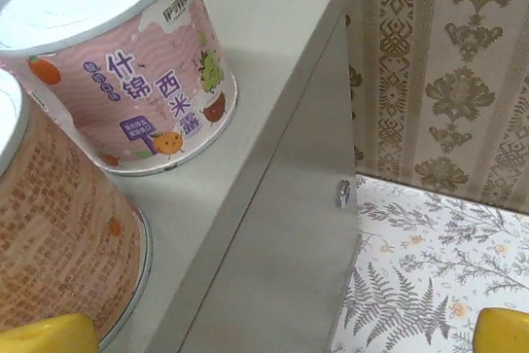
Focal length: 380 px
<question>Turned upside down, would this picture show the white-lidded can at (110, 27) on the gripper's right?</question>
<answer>Yes</answer>
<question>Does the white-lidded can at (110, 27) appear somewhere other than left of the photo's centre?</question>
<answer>No</answer>
